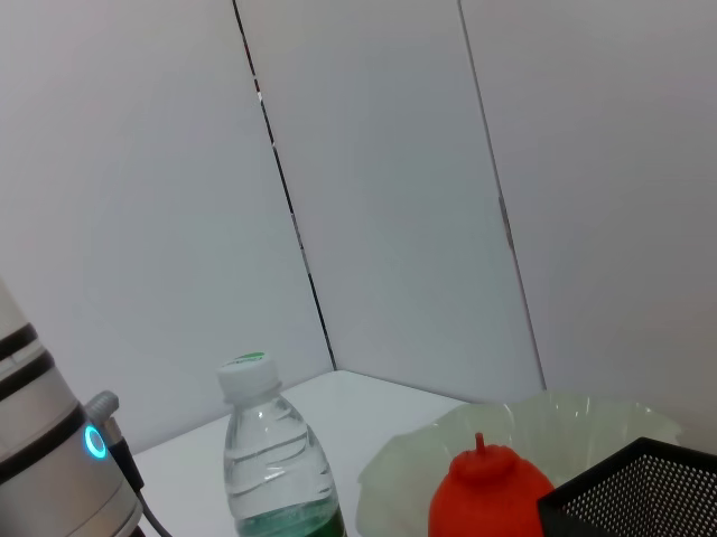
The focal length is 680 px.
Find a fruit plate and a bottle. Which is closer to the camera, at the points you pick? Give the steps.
Fruit plate: pixel (564, 433), depth: about 52.0 cm
Bottle: pixel (282, 495), depth: about 37.2 cm
Depths: 37.2 < 52.0
Closer to the camera: bottle
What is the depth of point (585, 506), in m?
0.302
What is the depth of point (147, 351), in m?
0.843
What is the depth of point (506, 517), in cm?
40.3
